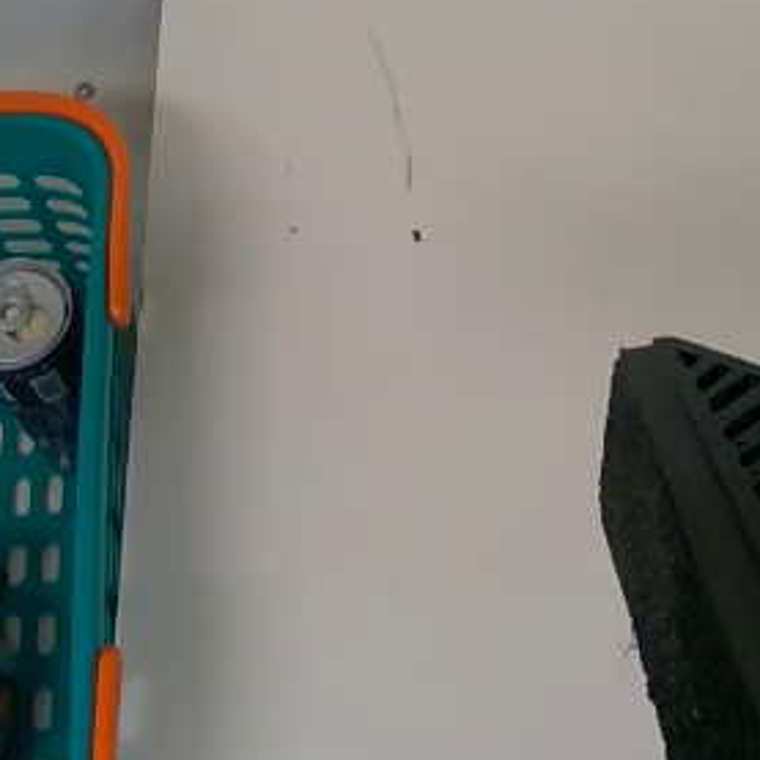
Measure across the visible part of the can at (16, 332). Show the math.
Physical size: about 7.3 cm
Edges: (16, 262), (16, 418)
Apparent size = 418 - 262 = 156 px
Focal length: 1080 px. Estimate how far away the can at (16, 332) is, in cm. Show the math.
Distance from the camera = focal length * physical size / apparent size = 1080 * 7.3 / 156 = 50.5 cm
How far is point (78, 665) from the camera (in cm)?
35.8
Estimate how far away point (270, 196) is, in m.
0.51
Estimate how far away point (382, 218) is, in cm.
50.5
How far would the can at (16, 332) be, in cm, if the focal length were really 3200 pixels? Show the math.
Distance from the camera = focal length * physical size / apparent size = 3200 * 7.3 / 156 = 149.7 cm
